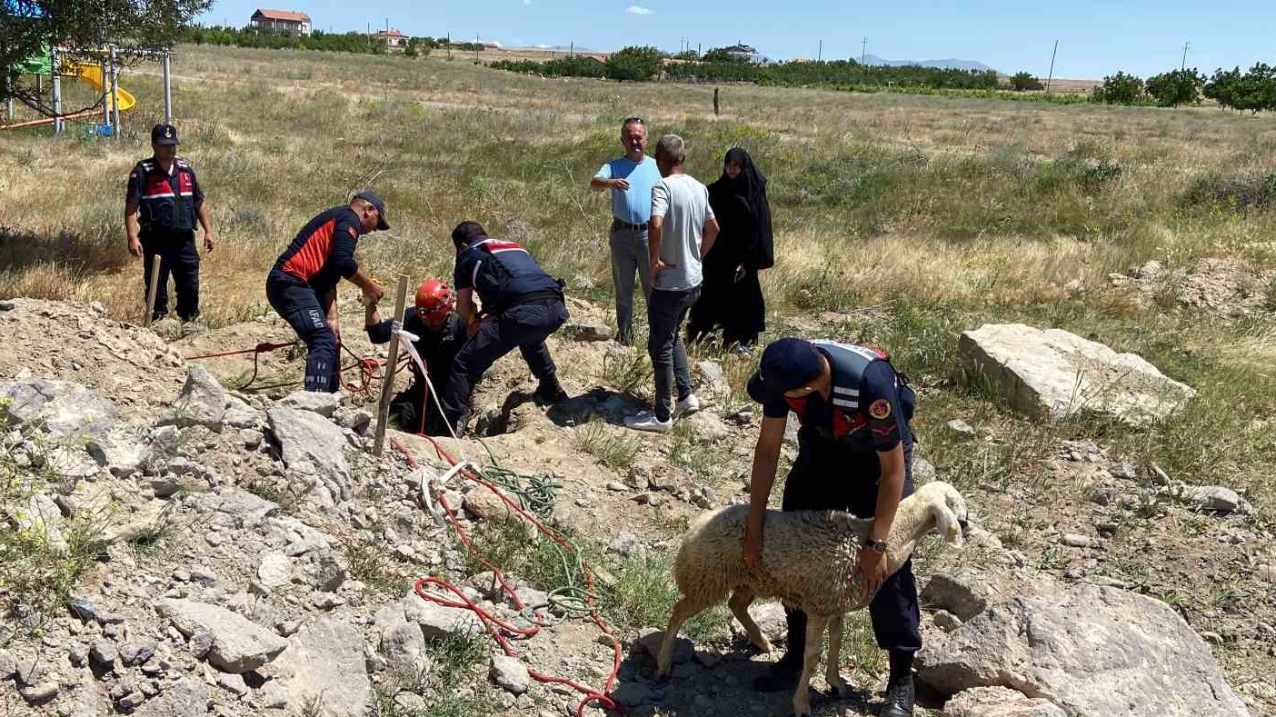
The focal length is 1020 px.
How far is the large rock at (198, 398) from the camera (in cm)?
515.2
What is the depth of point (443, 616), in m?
4.453
